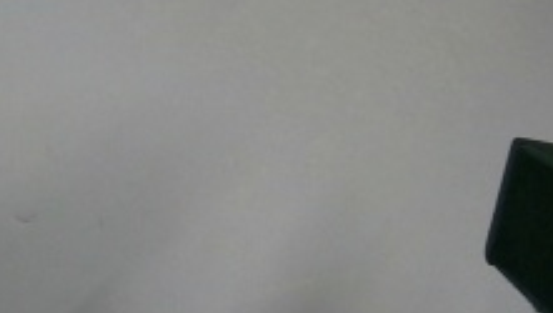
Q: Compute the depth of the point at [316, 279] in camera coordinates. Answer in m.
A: 0.144 m, roughly.
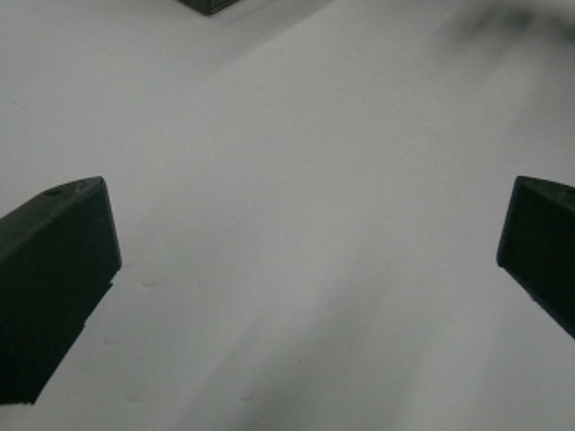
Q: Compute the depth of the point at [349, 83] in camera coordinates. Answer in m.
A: 0.249 m, roughly.
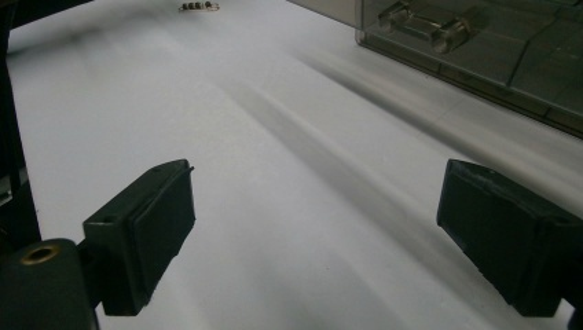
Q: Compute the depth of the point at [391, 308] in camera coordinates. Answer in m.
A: 0.125 m, roughly.
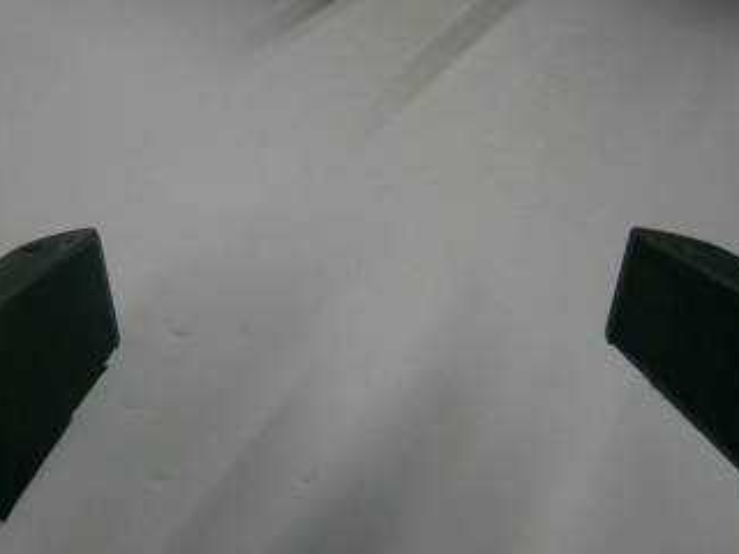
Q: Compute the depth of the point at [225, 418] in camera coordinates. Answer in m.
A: 0.133 m, roughly.
